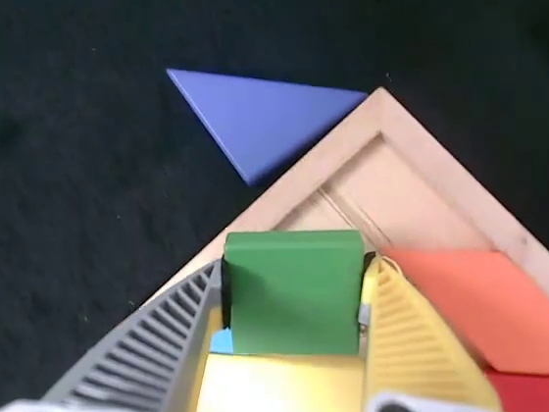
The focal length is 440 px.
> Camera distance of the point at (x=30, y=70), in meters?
Looks like 0.156m.
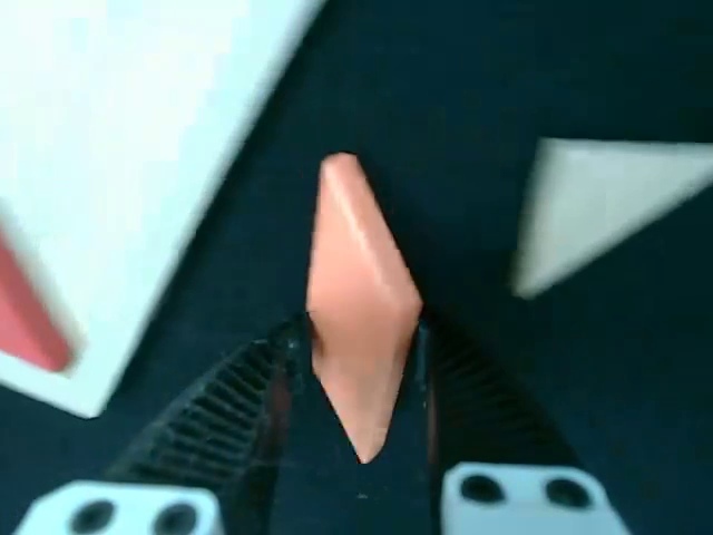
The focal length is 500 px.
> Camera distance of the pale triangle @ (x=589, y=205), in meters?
Looks like 0.102m.
